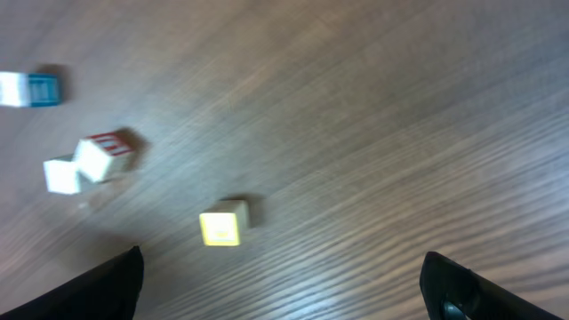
1. Tell me the gap between the fingertips and the pale wooden cube near <103, 154>. (Unit: m) Number only.
0.220
